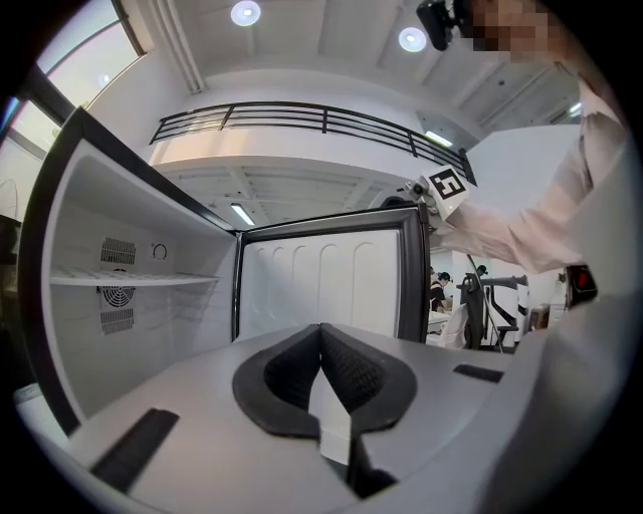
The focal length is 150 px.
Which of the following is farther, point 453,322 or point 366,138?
point 366,138

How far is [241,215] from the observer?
2987 millimetres

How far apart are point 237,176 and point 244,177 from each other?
0.696 feet

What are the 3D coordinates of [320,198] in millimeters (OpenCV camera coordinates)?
(28, -1079, 2918)

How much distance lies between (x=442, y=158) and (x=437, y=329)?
3012 millimetres

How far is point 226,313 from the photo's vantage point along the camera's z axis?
13.47 inches

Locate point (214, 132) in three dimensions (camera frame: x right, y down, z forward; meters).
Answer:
(-1.362, -1.562, 1.403)

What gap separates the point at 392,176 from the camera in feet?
5.54

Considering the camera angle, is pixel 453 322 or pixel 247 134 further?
pixel 247 134

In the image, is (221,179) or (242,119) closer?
(242,119)

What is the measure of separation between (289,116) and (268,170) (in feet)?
2.90

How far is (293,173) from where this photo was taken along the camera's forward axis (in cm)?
219.9

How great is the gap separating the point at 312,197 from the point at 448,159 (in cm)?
293.8

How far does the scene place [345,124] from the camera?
1.89m

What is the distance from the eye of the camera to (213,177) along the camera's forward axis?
212.8 cm

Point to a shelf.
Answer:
(131, 279)

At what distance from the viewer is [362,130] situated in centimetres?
191.4

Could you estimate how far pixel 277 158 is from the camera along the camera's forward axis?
150.4 cm
